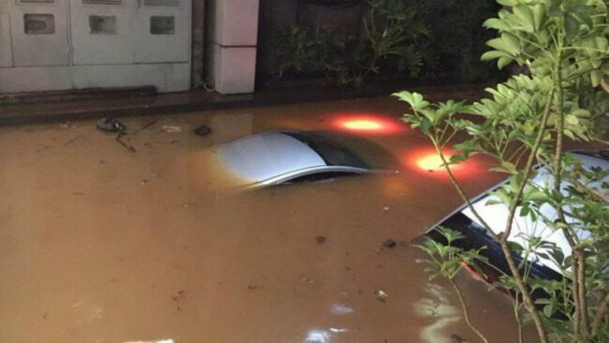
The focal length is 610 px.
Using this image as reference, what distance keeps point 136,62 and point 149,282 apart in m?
3.89

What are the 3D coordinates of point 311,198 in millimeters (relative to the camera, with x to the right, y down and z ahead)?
(58, 215, 4887)

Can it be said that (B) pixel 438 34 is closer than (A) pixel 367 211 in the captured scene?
No

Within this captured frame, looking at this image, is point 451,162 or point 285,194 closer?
point 451,162

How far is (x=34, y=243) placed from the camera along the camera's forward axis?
395 cm

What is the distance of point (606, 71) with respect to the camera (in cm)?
172

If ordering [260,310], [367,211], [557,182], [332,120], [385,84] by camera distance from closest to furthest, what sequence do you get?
[557,182]
[260,310]
[367,211]
[332,120]
[385,84]

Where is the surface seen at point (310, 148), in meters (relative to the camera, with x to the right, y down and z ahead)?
(0.06, -0.20, 5.37)

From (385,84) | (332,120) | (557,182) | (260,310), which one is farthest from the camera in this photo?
(385,84)

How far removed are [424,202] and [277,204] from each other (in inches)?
47.3

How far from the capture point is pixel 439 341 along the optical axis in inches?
131

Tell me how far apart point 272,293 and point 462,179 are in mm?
2568

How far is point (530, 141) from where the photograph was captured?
6.21 feet

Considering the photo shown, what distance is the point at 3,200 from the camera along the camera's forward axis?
14.6 ft

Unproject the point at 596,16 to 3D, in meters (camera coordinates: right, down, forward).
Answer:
(0.76, -0.40, 1.60)

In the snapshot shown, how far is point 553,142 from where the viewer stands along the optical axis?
2408 millimetres

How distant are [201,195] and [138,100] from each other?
2.43 metres

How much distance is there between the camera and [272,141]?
5.42m

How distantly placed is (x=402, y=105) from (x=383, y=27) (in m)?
1.58

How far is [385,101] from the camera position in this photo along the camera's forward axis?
795 centimetres

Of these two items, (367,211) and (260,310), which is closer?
(260,310)

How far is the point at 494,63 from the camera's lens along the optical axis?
31.2ft

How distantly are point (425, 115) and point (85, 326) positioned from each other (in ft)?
7.27
